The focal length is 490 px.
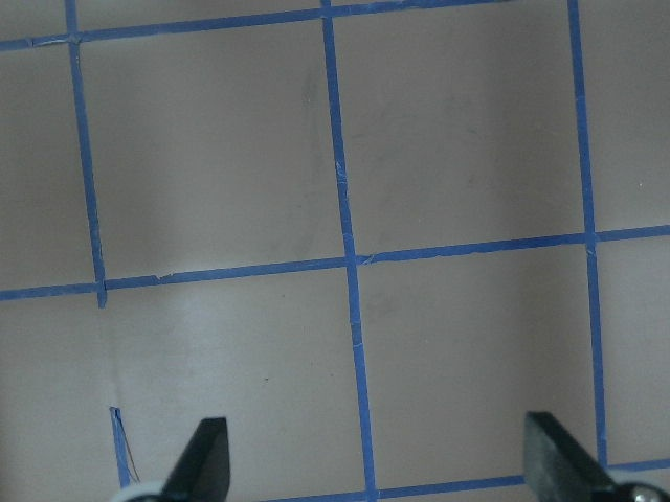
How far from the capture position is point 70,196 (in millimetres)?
472

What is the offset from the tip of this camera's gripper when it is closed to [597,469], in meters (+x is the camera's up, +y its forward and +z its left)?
(0.007, -0.048, -0.048)

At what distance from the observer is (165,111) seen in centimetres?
46.8

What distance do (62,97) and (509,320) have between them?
487 millimetres

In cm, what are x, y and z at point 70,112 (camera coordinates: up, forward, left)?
(13.4, 46.7, 25.6)

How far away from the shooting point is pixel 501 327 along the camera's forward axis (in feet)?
1.594

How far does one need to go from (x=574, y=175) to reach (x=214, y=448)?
45.6 centimetres

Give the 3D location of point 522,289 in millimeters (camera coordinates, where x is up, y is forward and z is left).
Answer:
(-38, 484, -184)

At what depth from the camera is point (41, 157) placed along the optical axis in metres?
0.469

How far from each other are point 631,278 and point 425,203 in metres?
0.220

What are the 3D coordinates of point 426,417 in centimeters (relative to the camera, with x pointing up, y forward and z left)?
(-16.8, 49.0, -9.0)

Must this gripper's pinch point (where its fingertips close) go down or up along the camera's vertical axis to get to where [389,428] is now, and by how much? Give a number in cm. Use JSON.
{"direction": "down", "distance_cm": 12.1}

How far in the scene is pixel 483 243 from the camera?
0.480 m

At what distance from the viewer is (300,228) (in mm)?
477

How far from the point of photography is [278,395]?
48.7 centimetres

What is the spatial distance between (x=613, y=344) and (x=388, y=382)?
0.753ft

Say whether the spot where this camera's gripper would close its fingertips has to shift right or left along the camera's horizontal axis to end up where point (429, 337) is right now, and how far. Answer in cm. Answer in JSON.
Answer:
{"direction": "right", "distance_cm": 8.0}

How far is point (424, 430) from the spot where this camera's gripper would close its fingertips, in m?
0.361

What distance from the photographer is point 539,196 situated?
0.478 metres

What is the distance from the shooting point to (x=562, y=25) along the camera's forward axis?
468 millimetres

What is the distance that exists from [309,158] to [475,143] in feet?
0.533

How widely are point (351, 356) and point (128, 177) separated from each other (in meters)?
0.280
